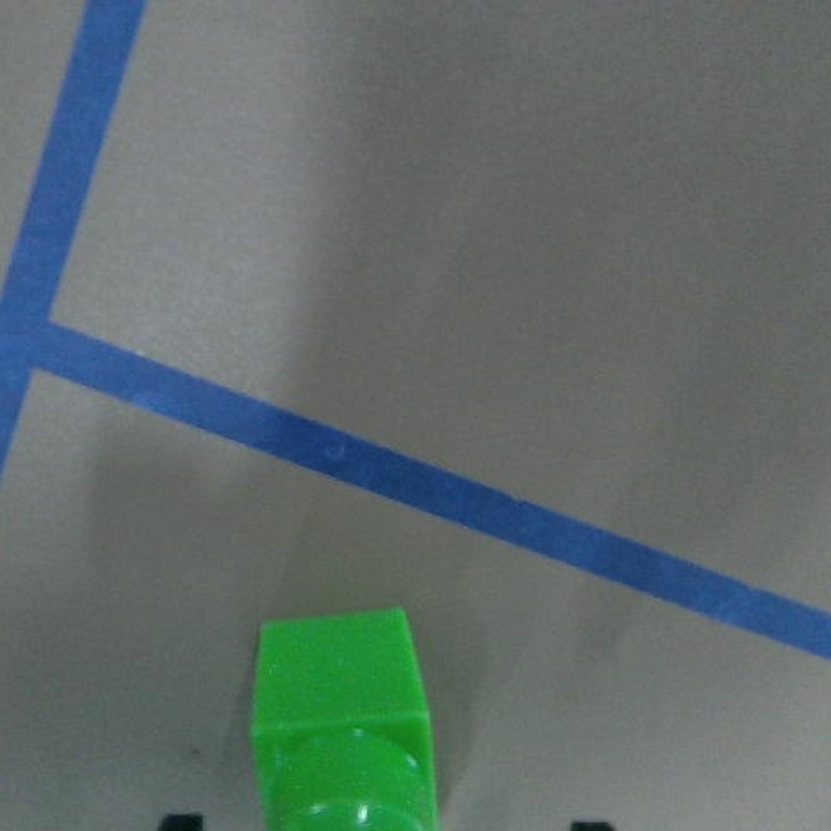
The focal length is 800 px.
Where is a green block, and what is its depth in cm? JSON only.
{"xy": [341, 727], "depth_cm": 13.8}
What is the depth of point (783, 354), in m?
0.159
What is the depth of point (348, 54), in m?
0.143
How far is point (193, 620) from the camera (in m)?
0.172
